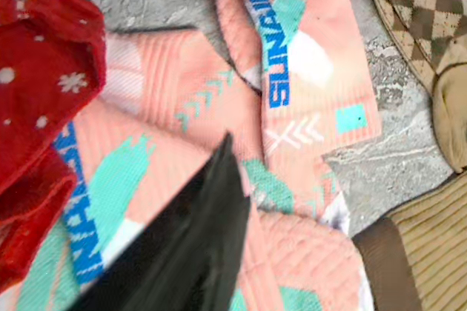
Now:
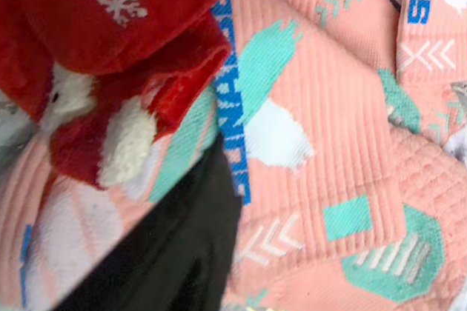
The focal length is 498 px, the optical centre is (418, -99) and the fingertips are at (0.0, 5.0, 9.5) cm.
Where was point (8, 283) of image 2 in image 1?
out of view
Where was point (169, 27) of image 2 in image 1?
[6, 172]
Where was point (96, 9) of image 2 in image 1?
out of view
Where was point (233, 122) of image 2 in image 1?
[89, 252]
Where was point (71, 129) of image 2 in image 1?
out of view
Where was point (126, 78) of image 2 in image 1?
out of view
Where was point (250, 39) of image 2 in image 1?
[100, 164]
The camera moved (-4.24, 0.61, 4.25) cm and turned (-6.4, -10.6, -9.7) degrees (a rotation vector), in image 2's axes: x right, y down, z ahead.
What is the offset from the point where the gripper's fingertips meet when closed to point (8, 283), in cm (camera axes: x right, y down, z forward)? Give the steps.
Match in image 1: out of view, so can't triangulate
Depth ~ 18.0 cm
Right of the camera ~ -14.8 cm
Down from the camera ~ 13.0 cm
From the fingertips = (right, down, depth) - fingertips = (-14.8, 13.0, 18.0) - (0.0, 5.0, 9.5) = (-14.8, 8.0, 8.5) cm
Is that point where the fingertips would close? no
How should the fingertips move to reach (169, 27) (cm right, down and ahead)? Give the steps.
Match in image 1: (6, 172)
Lens distortion: small
Corrected for the turn = (6, 172) rotated by (6.4, 10.6, 9.7) degrees = (127, 23)
Shift in x = 127 - 169 = -42 px
Pixels from centre = 127 - 418 = -291 px
Depth = (focal length * move right - pixels from centre * move ahead) / shift = (498 * (-4.24) - (-291) * 4.25) / (-42) = (-2111.52 - (-1236.75)) / (-42) = -874.77 / (-42) = 20.8 cm
Right of the camera ~ -10.3 cm
Down from the camera ~ 4.9 cm
From the fingertips = (right, down, depth) - fingertips = (-10.3, 4.9, 20.8) - (0.0, 5.0, 9.5) = (-10.3, -0.1, 11.3) cm
Is that point where the fingertips would close? no
